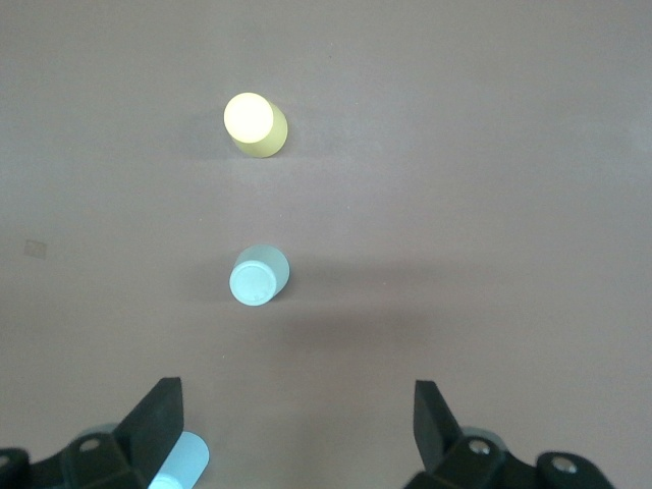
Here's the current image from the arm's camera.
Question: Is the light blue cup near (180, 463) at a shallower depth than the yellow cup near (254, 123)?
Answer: No

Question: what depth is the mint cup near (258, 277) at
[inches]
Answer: I'd say 18.6 inches.

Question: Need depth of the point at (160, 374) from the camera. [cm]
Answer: I'd say 57.4 centimetres.

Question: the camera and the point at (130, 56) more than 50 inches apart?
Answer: No

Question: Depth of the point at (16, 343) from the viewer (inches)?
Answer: Roughly 22.3 inches.

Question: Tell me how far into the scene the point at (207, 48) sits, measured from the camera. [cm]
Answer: About 51.6 centimetres.

